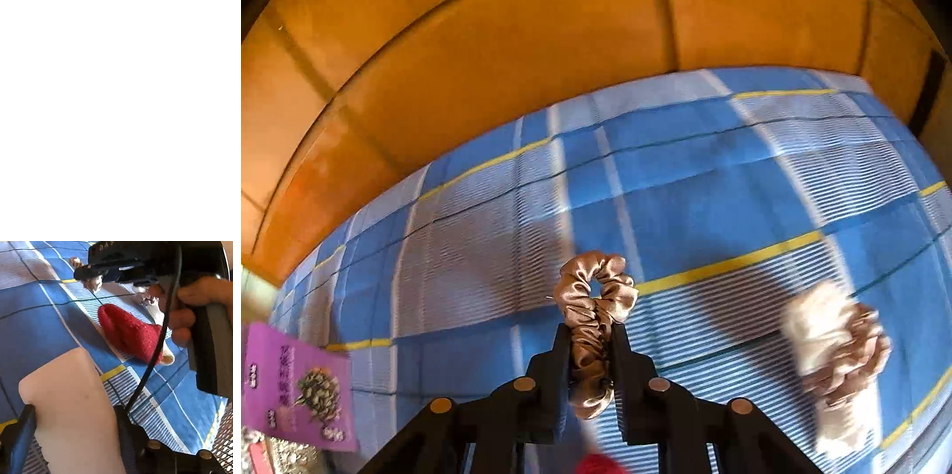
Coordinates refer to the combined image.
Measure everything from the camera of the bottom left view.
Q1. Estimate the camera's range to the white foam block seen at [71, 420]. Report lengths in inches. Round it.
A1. The white foam block seen at [71, 420] sits about 4 inches away.

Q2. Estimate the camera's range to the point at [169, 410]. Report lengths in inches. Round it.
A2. The point at [169, 410] sits about 8 inches away.

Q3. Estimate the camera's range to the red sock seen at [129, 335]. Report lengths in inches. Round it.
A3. The red sock seen at [129, 335] sits about 8 inches away.

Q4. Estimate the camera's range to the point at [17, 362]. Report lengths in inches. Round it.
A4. The point at [17, 362] sits about 6 inches away.

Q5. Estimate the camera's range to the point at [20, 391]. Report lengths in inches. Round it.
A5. The point at [20, 391] sits about 4 inches away.

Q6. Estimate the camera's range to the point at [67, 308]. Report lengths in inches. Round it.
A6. The point at [67, 308] sits about 9 inches away.

